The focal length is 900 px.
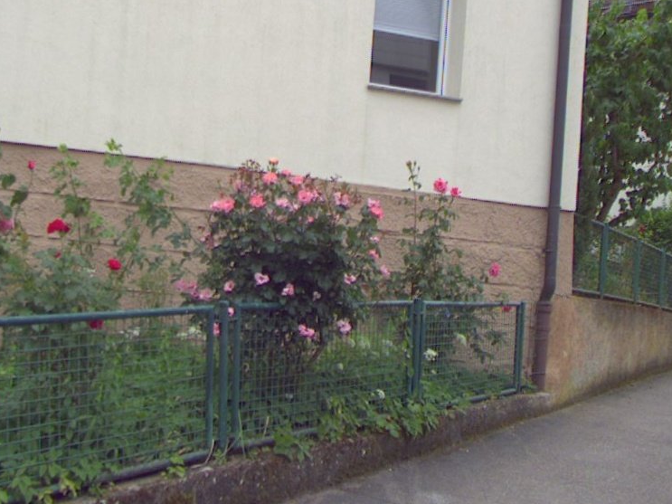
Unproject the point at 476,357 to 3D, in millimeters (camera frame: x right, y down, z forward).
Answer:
(1216, 902, 8160)

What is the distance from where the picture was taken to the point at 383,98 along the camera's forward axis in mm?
8017

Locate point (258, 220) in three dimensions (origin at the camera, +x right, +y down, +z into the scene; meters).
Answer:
(-0.44, -0.17, 5.06)

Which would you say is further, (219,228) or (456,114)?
(456,114)

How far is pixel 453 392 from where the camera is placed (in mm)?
6874

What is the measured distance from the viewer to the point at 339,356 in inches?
234

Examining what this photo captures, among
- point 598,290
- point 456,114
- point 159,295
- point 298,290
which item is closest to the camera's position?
point 298,290

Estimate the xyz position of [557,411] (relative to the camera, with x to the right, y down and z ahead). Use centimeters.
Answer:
(193, 135, 820)

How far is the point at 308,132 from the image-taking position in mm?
7774

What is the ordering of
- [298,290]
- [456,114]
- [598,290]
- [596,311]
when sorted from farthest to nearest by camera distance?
[598,290] > [596,311] > [456,114] > [298,290]

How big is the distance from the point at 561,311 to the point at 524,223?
856 mm

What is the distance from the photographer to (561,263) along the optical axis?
8.62 meters

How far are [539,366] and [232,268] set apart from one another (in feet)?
13.5

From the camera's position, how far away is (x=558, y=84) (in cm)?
865

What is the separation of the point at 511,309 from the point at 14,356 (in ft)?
16.2

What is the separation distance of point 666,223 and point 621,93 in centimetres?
707

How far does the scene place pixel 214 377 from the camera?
4.50m

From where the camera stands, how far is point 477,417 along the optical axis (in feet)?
22.8

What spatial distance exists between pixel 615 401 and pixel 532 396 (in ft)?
5.06

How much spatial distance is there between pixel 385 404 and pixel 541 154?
3.53 meters

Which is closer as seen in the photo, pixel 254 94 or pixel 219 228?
pixel 219 228

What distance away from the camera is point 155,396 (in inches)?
194

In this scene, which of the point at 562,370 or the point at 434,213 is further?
the point at 562,370
